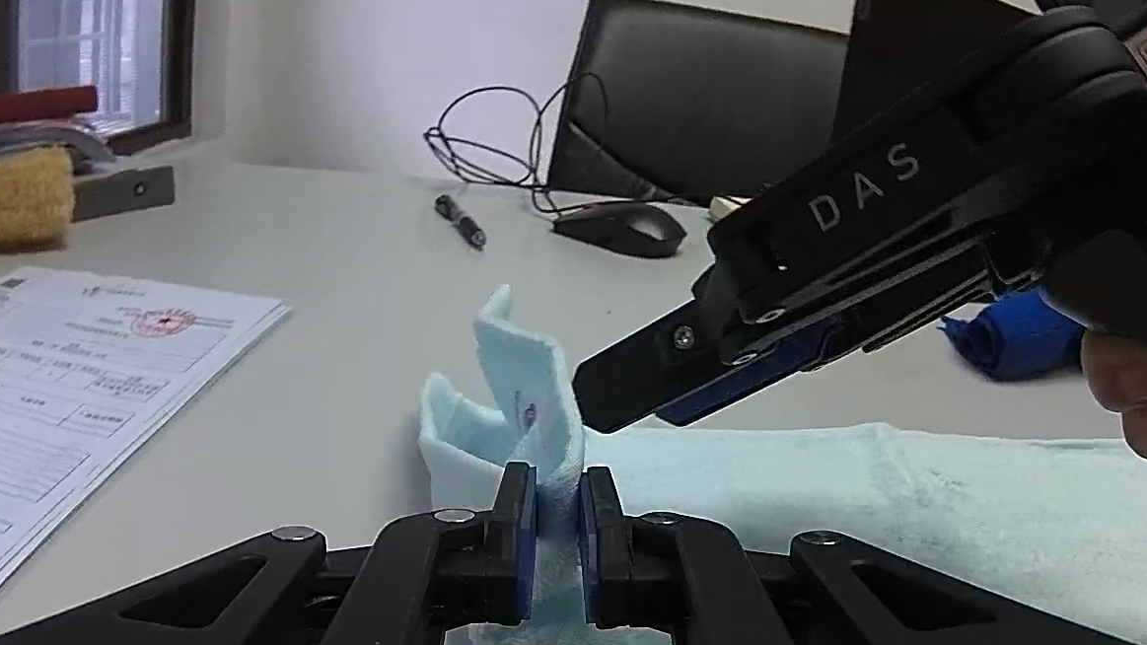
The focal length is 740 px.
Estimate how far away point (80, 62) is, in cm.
122.6
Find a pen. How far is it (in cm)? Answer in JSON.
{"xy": [445, 206], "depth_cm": 61.9}
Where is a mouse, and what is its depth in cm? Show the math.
Location: (637, 229)
Endpoints: (563, 214), (683, 238)
Span in the image = sqrt((683 - 563)^2 + (238 - 214)^2) = 122 px
Actual span ≈ 9.9 cm
Distance = focal length * actual span / span in the image = 740 * 9.9 / 122 = 60.0 cm
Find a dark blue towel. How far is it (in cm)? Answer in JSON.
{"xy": [1021, 335], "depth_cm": 37.4}
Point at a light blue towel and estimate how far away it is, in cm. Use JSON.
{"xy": [1081, 532], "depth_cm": 22.7}
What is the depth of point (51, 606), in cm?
16.5
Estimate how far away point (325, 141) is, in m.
1.874
